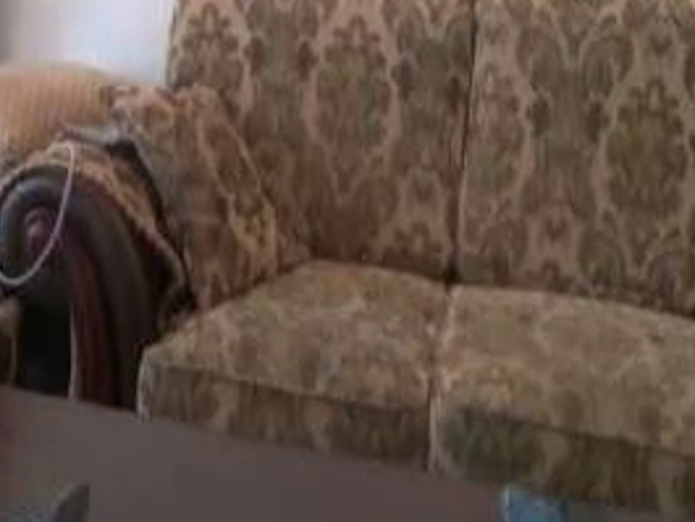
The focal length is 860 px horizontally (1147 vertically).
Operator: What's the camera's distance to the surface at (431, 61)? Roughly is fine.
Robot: 7 feet
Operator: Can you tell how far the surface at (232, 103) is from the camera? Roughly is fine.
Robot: 7 feet
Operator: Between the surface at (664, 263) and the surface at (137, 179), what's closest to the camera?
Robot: The surface at (137, 179)
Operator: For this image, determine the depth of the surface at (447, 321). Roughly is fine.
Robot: 6 feet
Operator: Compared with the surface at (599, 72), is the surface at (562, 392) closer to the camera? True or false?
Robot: True
